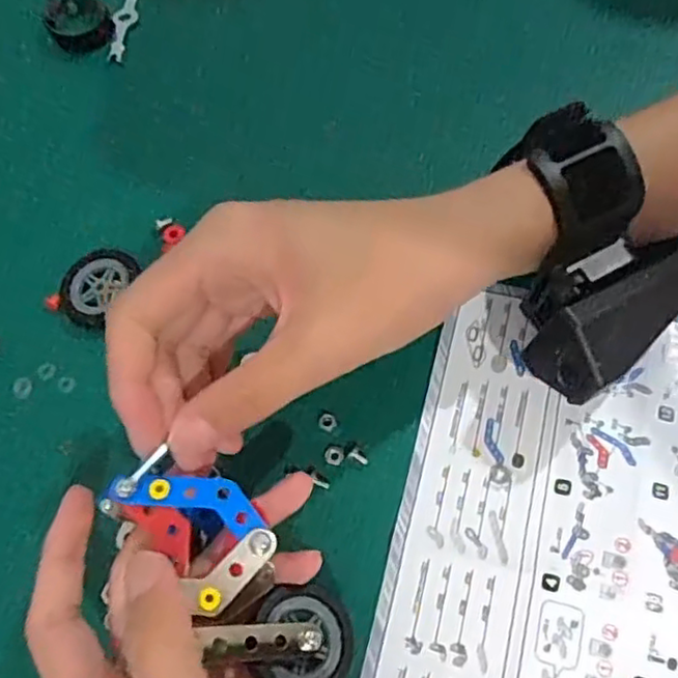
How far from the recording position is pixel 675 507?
0.808 feet

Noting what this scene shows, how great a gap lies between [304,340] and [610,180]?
121mm

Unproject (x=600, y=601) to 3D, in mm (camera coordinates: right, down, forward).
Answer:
(91, 91, 232)

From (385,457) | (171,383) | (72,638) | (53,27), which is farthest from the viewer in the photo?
(53,27)

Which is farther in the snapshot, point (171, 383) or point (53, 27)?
point (53, 27)

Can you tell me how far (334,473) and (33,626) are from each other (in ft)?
0.37

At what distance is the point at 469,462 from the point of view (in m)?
0.26

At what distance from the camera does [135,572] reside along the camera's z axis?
0.621ft

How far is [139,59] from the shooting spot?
0.38 meters

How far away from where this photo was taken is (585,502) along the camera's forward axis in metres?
0.25

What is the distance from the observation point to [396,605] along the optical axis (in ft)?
0.79

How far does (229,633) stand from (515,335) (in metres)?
0.16

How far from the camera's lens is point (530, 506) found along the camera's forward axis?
0.25m

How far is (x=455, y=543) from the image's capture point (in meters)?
0.25

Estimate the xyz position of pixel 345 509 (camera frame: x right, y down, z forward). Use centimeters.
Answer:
(0.3, 6.6, 25.9)

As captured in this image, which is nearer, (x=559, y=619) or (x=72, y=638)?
(x=72, y=638)

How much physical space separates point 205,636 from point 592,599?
0.13m

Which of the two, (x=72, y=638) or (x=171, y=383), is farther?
(x=171, y=383)

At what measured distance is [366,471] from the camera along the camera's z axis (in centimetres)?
26.5

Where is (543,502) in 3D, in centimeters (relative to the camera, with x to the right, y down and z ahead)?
(7.7, 6.1, 25.1)

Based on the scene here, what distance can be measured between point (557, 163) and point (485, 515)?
128 mm

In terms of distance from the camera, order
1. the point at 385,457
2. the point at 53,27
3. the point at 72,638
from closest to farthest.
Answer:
the point at 72,638
the point at 385,457
the point at 53,27
